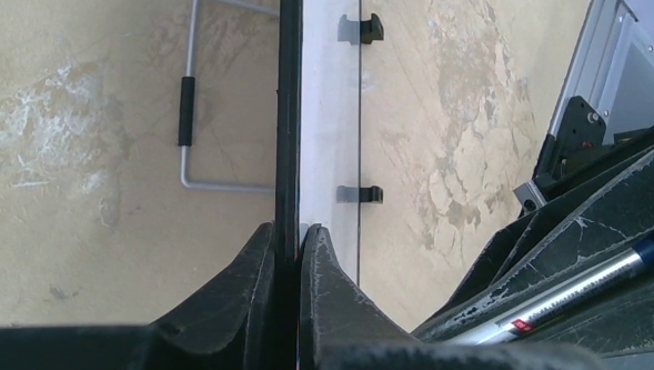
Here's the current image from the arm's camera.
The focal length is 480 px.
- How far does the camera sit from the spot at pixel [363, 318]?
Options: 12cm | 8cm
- 8cm
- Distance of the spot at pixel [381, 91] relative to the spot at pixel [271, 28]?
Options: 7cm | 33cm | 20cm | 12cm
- 12cm
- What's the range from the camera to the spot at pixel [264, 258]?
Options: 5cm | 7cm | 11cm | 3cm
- 11cm
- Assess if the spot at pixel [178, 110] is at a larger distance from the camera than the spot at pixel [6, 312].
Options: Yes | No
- Yes
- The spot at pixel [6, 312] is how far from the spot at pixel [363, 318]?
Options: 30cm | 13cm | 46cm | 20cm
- 30cm
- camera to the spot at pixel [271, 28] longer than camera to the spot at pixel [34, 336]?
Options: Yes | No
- Yes
